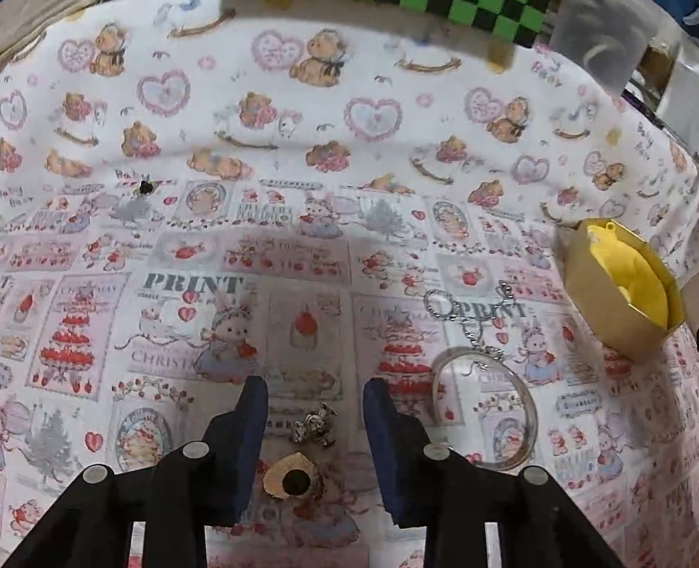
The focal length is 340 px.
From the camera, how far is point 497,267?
224 millimetres

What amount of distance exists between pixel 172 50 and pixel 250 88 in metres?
0.055

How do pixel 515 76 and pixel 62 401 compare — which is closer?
pixel 62 401

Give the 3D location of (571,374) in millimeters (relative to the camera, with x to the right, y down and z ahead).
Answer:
(143, 55, 178)

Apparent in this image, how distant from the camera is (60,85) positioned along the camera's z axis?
135 millimetres

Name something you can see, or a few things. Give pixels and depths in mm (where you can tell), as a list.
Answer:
- printed cloth [181, 316]: 152 mm
- small silver charm [313, 424]: 137 mm
- ball chain [471, 313]
- clear bangle [486, 408]

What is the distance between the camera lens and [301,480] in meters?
0.120

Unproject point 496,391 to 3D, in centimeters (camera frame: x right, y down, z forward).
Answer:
(8.0, 5.6, 16.5)

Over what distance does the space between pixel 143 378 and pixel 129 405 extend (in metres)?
0.015

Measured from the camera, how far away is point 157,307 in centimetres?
15.2

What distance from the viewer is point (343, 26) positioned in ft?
0.492

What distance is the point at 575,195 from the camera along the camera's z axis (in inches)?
10.07

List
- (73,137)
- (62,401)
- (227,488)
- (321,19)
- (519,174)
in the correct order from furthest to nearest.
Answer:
1. (519,174)
2. (73,137)
3. (321,19)
4. (62,401)
5. (227,488)

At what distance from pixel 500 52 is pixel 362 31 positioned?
0.087 metres

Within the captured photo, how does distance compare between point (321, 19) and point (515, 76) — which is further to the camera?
point (515, 76)

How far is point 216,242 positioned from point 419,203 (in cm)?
14.7

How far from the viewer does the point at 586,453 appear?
14.5cm

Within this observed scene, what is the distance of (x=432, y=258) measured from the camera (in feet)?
0.709
